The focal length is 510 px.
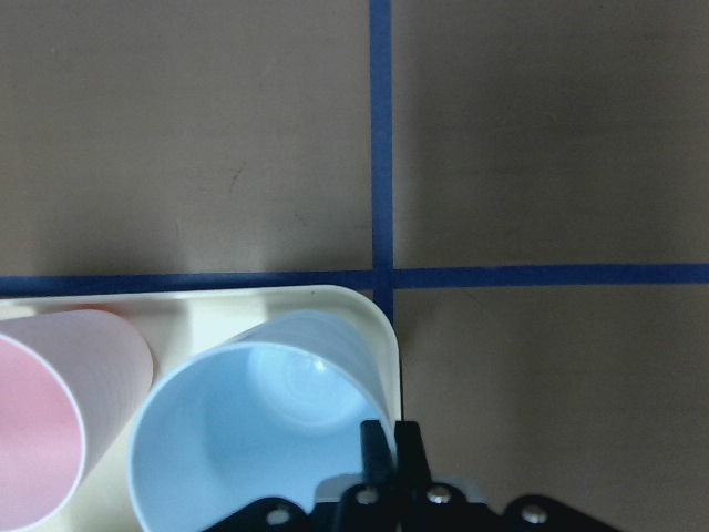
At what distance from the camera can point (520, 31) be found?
0.761 feet

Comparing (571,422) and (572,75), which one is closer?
(572,75)

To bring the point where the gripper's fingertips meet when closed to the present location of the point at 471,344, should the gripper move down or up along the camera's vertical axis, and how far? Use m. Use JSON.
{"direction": "up", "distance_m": 0.020}

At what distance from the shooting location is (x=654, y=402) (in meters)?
0.254

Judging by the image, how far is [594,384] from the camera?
253 mm

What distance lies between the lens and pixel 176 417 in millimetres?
169

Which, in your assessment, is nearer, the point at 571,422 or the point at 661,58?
the point at 661,58

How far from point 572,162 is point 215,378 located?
184mm

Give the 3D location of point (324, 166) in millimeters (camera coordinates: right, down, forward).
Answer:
(-16, -48, 242)

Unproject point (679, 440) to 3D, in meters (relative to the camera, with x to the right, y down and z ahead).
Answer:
(0.161, 0.086, 0.256)

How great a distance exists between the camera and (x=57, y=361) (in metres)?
0.178

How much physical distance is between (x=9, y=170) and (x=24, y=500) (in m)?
0.151

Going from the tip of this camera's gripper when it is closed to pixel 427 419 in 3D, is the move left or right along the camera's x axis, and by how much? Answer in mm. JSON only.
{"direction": "right", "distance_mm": 23}

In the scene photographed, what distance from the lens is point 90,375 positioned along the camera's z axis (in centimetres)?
19.2

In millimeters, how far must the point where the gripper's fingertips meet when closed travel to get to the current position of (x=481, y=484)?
126

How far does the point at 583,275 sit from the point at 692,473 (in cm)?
11.8

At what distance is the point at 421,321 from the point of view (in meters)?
0.251

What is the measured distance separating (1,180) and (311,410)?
18.6 cm

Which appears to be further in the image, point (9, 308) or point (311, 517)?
point (9, 308)

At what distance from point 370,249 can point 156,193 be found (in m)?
0.106

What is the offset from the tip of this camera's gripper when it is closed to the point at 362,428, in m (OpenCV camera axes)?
(-0.011, -0.010, -0.009)

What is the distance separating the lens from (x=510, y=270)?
247mm

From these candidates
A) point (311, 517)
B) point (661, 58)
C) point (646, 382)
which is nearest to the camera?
point (311, 517)

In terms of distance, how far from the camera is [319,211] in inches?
9.66

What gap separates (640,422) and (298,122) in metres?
0.223

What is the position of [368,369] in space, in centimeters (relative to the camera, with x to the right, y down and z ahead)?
(0.4, 3.6, 18.3)

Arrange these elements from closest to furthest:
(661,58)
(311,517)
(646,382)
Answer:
(311,517) < (661,58) < (646,382)
